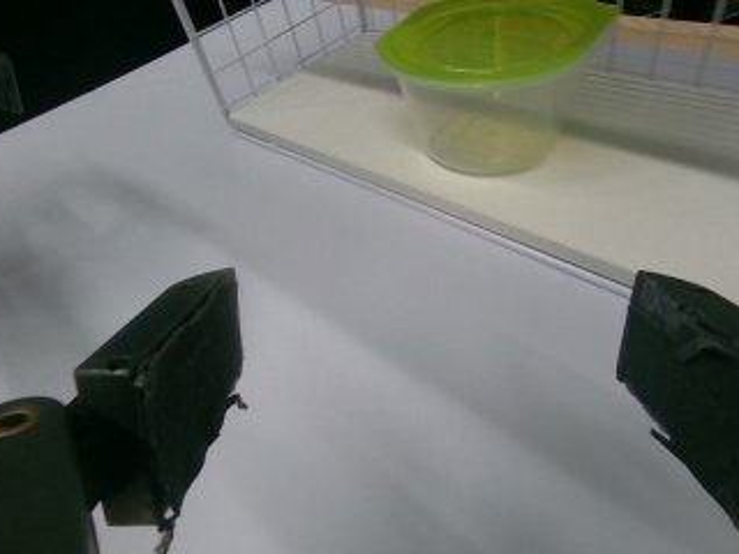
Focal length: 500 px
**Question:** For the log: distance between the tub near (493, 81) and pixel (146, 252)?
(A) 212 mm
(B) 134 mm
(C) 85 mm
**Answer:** A

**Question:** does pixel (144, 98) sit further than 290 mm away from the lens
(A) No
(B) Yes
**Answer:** B

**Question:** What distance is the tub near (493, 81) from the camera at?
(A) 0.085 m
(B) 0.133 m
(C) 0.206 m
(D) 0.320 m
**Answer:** C

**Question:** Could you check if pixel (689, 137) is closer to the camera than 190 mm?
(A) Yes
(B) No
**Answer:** B

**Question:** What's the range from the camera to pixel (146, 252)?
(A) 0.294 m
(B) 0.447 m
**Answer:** A

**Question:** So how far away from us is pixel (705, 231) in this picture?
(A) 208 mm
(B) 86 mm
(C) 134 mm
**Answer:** A

